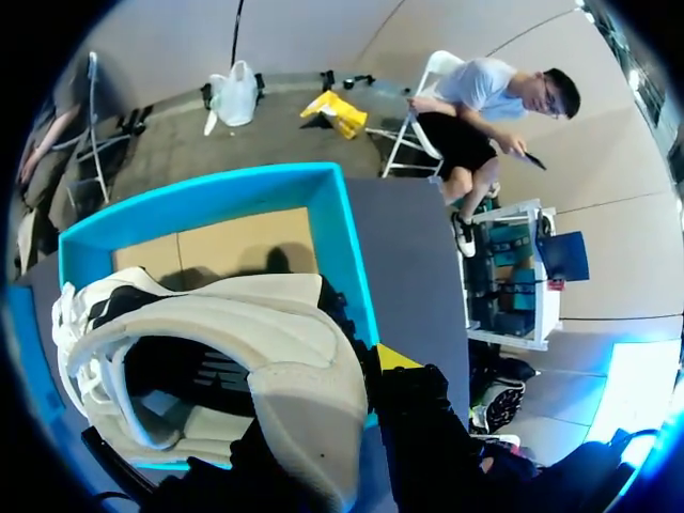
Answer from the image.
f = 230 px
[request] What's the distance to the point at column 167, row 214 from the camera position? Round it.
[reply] 7 inches
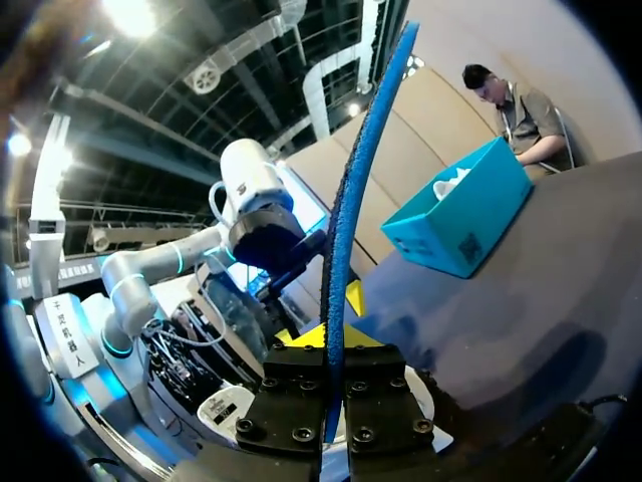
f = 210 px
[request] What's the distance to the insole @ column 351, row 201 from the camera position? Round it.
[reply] 3 inches
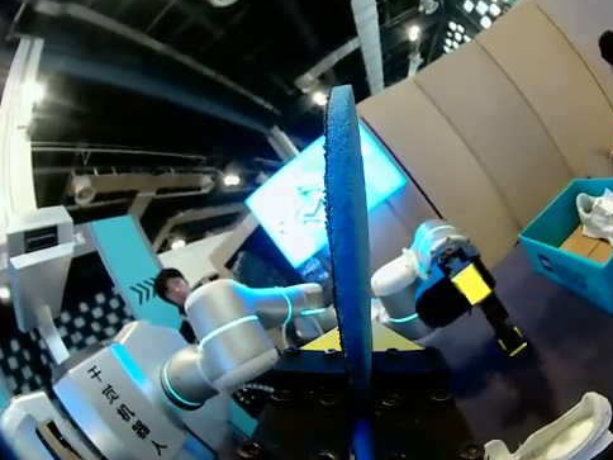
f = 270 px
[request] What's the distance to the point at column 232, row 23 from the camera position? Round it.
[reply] 127 inches
